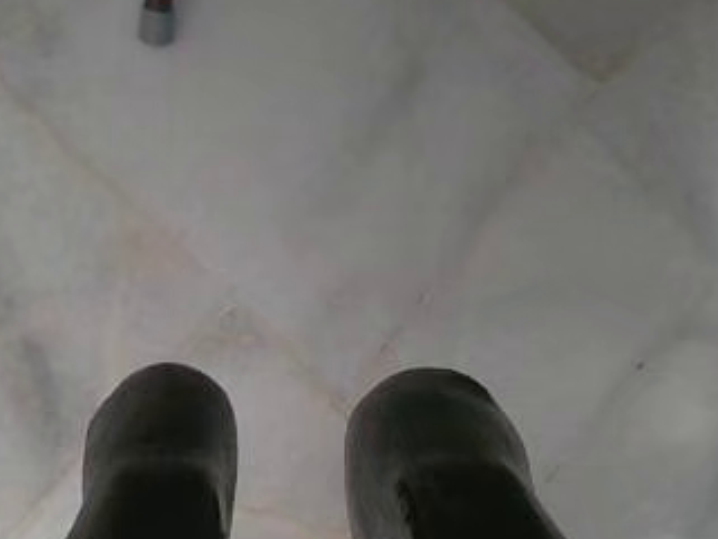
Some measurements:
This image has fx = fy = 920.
real distance the spot at (703, 477) to the spot at (229, 309): 0.34m
the spot at (150, 352) distance from lens: 0.63m
sensor-to-spot at (229, 309) distance: 0.63m
the spot at (61, 177) range from camera: 0.64m
